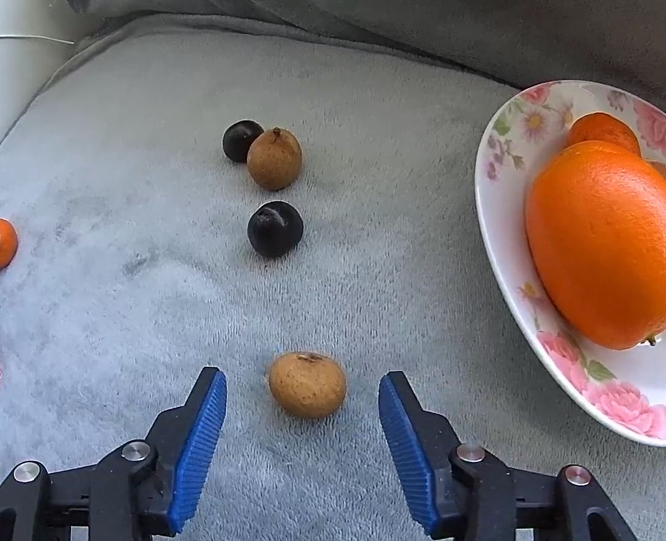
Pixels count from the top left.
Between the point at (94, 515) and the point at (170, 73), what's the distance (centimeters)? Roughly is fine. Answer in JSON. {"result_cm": 30}
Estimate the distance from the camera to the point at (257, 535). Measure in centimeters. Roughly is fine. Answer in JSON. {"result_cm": 12}
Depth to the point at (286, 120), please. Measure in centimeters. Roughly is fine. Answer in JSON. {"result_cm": 21}
